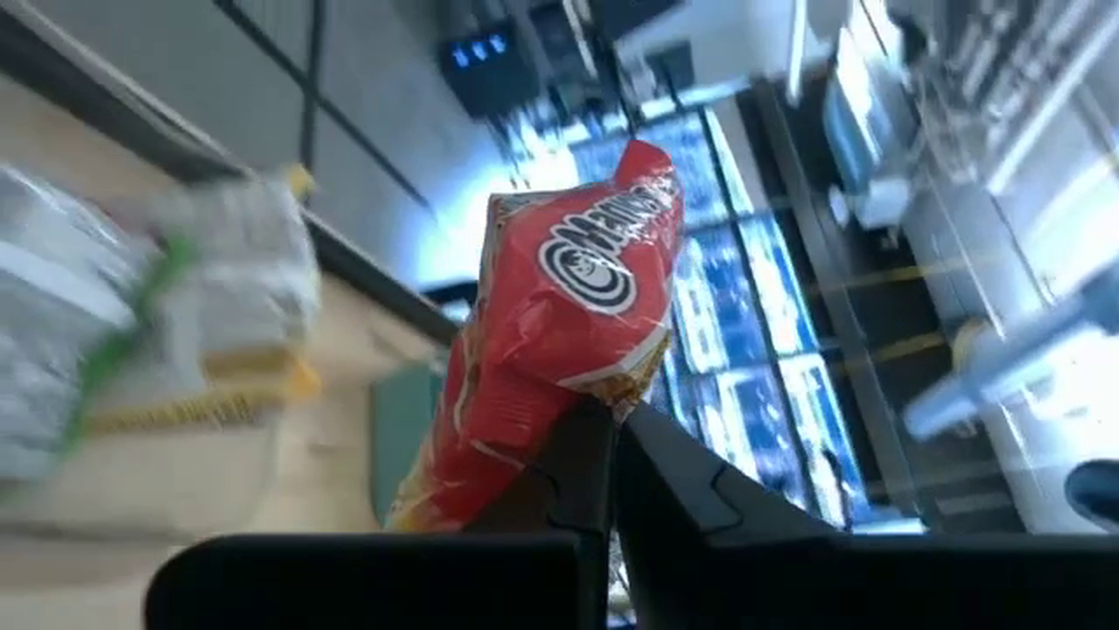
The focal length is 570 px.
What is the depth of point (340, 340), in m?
0.47
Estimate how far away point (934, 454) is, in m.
3.77
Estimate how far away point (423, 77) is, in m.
3.14
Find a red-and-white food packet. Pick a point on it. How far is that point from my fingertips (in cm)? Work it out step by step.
Where the fingertips would meet: at (615, 419), depth ≈ 11.0 cm
Red-and-white food packet: at (562, 340), depth ≈ 9.5 cm
Forward = object depth - fingertip depth = 9.5 - 11.0 = -1.5 cm
Right of the fingertips ≈ -1.0 cm
Down from the fingertips ≈ -1.6 cm
Distance = √(forward² + right² + down²) = √((-1.5)² + (-1.0)² + (-1.6)²) = 2.4 cm
